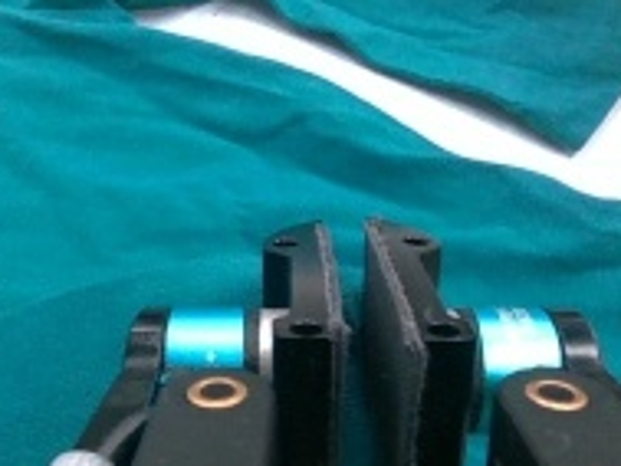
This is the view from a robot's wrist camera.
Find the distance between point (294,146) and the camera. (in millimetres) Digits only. 193
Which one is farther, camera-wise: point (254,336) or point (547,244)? point (547,244)
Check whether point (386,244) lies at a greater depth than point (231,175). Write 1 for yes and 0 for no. 0
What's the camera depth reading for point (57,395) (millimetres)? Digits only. 143
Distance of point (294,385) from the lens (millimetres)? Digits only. 86
